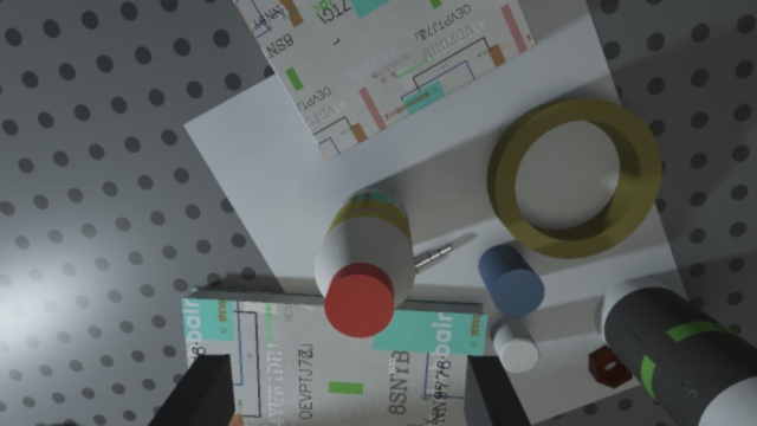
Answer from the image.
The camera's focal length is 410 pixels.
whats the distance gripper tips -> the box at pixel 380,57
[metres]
About 0.165 metres straight-line.
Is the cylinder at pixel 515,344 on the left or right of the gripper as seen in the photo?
Confirmed: right.
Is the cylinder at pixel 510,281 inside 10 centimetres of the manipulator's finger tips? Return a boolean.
false
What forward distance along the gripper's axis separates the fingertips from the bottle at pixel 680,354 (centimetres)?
7.3 centimetres from the fingertips.
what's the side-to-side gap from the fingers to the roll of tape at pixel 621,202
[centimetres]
16.8 centimetres to the right, roughly.
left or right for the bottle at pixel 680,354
right
